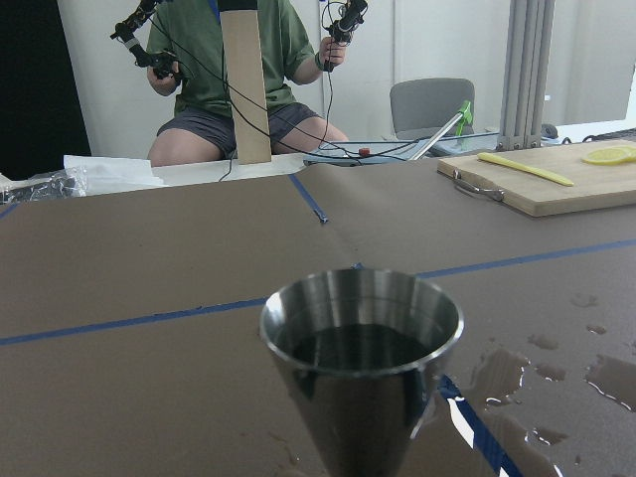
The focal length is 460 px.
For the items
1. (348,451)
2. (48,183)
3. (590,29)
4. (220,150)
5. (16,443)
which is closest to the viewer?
(348,451)

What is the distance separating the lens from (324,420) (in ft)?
0.358

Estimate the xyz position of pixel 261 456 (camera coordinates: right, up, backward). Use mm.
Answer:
(-27, -102, -219)

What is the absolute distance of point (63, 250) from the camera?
19.15 inches

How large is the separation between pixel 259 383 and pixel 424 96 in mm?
2343

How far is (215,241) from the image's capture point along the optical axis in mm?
484

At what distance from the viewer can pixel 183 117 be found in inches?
60.34

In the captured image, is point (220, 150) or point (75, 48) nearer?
point (220, 150)

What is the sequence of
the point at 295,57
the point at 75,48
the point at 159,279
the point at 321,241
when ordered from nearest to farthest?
the point at 159,279
the point at 321,241
the point at 295,57
the point at 75,48

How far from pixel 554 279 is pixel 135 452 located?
31.6 centimetres

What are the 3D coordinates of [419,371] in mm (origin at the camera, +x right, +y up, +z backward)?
(22, -28, -100)

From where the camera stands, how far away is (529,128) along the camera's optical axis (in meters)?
0.764

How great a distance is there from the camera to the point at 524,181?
0.558 m

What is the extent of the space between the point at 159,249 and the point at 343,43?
3.812 ft

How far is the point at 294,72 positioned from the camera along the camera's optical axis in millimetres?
1752

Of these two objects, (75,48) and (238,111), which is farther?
(75,48)

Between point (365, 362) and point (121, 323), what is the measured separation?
26.4 cm

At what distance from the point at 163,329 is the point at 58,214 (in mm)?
379

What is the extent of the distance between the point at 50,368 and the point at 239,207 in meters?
0.328

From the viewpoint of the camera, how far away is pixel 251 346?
30.3 cm

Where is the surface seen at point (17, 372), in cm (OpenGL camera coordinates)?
(-19.2, -8.3, -29.3)

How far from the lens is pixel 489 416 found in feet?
0.765

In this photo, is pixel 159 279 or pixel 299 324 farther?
pixel 159 279
